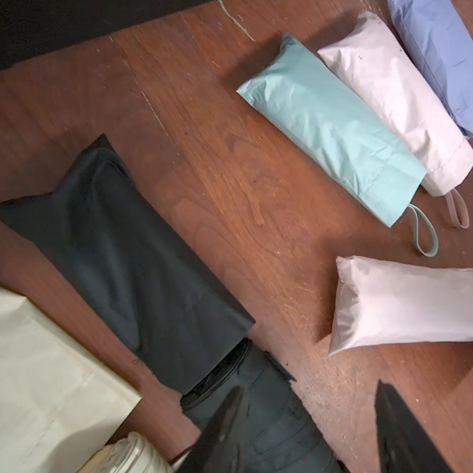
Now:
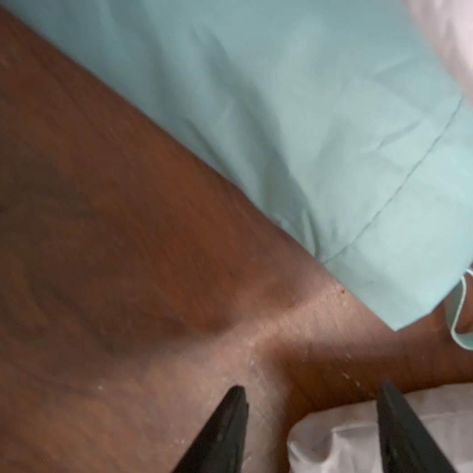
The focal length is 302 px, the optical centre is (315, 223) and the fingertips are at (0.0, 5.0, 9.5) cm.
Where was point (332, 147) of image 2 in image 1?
[361, 154]
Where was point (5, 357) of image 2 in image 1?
[250, 234]
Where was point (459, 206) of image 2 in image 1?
[404, 174]
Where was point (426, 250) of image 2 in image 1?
[395, 189]
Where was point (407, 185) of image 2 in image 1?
[385, 166]
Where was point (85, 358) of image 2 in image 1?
[274, 239]
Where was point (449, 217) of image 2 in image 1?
[401, 178]
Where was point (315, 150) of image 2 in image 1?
[357, 154]
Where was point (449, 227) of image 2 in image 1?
[402, 181]
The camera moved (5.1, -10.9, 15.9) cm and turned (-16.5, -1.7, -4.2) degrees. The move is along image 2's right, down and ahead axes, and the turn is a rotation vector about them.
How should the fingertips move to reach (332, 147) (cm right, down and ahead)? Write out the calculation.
Match in image 1: (361, 154)
Lens distortion: small, but non-square pixels can throw off triangulation
Depth ≈ 8.0 cm
Right of the camera = (x − centre x) × depth ÷ focal length = (332 − 315) × 8.0 ÷ 302 = 0.5 cm
Down from the camera = (y − centre y) × depth ÷ focal length = (147 − 223) × 8.0 ÷ 302 = -2.0 cm
Offset = (right, down, depth) − fingertips = (0.5, -2.0, 8.0) − (0.0, 5.0, 9.5) = (0.5, -7.0, -1.5) cm
Would the fingertips close on that exact spot? no
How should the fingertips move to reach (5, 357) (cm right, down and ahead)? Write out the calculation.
Match in image 1: (250, 234)
Lens distortion: small
With the camera's turn undone = (250, 234) rotated by (16.5, 1.7, 4.2) degrees = (260, 141)
Shift in x = 260 − 5 = 255 px
Pixels from centre = 260 − 315 = -55 px
Depth = (focal length × move right − pixels from centre × move ahead) ÷ shift = (302 × 5.1 − (-55) × 15.9) ÷ 255 = (1540.2 − (-874.5)) ÷ 255 = 2414.7 ÷ 255 = 9.5 cm
Right of the camera ≈ -9.8 cm
Down from the camera ≈ 3.9 cm
Offset = (right, down, depth) − fingertips = (-9.8, 3.9, 9.5) − (0.0, 5.0, 9.5) = (-9.8, -1.1, 0.0) cm
Would the fingertips close on that exact spot? no
